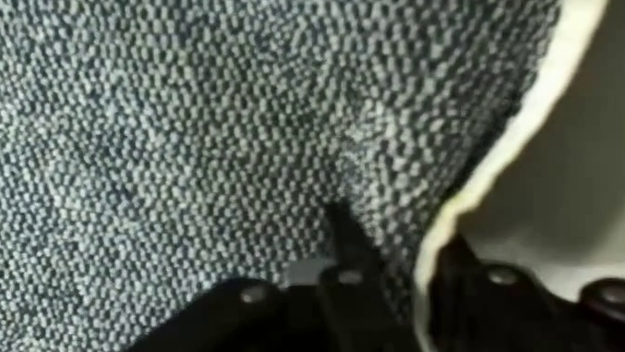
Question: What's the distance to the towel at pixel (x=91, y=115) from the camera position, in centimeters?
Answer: 17.4

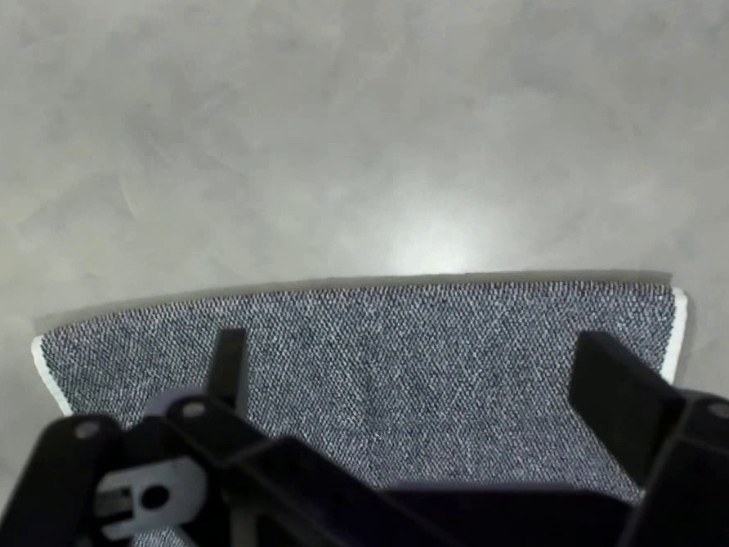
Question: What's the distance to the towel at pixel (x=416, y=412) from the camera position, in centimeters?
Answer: 43.4

